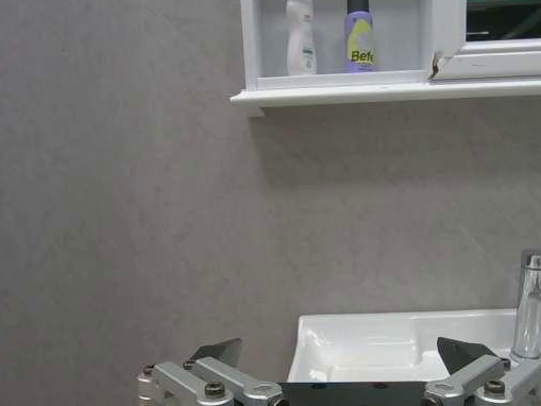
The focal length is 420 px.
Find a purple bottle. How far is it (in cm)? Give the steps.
Location: (360, 48)
Edges: (346, 33), (372, 32)
Size in the image = sqrt((372 - 346)^2 + (33 - 32)^2) = 26 px
Actual size ≈ 4.1 cm
Depth = focal length * actual size / size in the image = 420 * 4.1 / 26 = 66.2 cm
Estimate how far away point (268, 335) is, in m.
0.80
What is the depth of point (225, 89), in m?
0.73
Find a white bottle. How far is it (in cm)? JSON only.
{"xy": [301, 58], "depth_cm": 63.2}
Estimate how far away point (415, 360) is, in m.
0.72
